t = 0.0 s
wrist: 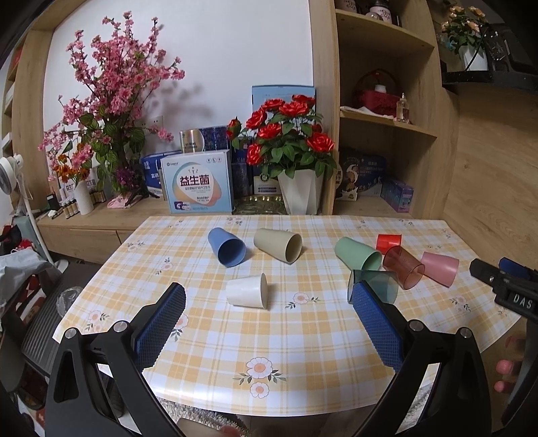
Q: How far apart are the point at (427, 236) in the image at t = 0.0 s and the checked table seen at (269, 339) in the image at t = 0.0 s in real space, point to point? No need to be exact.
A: approx 0.62 m
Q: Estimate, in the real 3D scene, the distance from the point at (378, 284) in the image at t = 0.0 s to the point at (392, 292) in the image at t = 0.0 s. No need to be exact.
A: 0.03 m
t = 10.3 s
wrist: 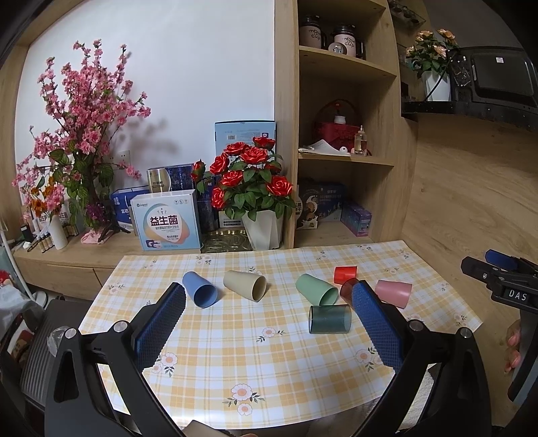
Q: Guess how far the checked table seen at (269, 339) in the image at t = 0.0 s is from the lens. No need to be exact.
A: Approximately 0.30 m.
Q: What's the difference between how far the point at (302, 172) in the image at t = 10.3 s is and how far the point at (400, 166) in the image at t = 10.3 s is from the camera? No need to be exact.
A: About 0.32 m further away.
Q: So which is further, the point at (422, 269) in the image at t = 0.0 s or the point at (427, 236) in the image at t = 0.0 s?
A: That would be the point at (427, 236) in the image at t = 0.0 s.
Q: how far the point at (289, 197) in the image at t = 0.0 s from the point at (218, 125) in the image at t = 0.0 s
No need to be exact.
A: Roughly 0.53 m in a straight line.
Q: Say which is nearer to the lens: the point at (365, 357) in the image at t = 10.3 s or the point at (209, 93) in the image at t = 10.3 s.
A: Looks like the point at (365, 357) in the image at t = 10.3 s.
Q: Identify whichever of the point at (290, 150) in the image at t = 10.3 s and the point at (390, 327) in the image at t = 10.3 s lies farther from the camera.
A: I think the point at (290, 150) in the image at t = 10.3 s.
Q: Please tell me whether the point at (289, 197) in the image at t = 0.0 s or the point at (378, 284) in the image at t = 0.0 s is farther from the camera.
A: The more distant is the point at (289, 197) in the image at t = 0.0 s.
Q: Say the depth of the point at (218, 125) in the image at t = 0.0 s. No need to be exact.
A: Around 0.90 m.
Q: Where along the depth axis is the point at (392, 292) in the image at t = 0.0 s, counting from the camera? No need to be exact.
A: The camera is 0.31 m from the point at (392, 292) in the image at t = 0.0 s.
